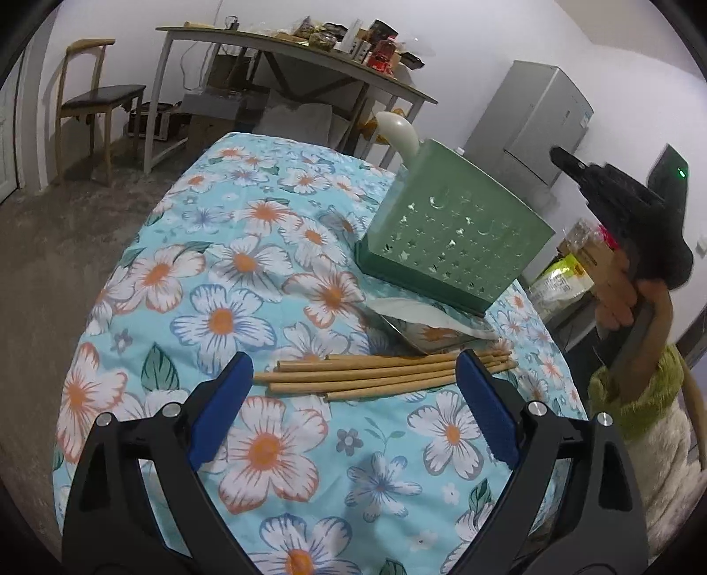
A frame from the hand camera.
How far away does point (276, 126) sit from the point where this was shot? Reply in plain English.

1.19 m.

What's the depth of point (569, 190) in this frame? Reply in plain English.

Roughly 1.66 m.

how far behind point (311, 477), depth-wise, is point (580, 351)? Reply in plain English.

Looks like 0.99 m.

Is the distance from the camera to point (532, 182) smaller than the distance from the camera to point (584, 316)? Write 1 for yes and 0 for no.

0

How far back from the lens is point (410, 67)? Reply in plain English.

Estimated at 1.61 m.

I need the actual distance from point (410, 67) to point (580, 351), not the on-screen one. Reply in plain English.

approx 2.29 m

